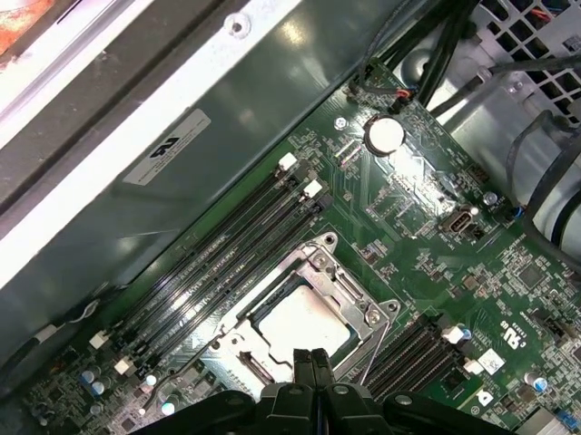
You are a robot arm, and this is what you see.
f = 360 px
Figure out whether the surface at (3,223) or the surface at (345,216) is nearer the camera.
surface at (3,223)
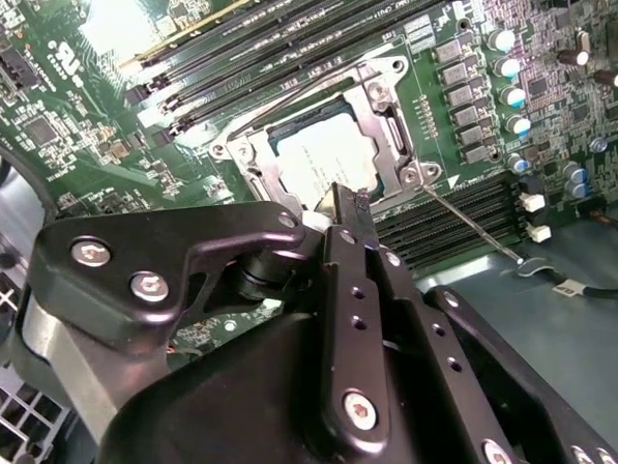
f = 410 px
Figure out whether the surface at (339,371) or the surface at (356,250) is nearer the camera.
surface at (339,371)
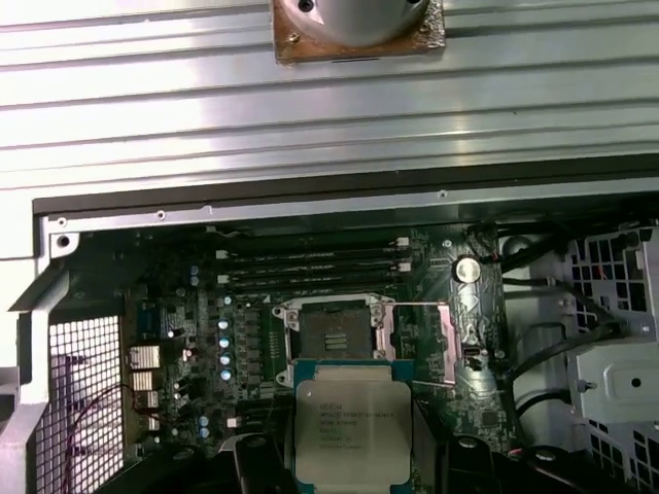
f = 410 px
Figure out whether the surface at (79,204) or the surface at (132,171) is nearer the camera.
surface at (79,204)
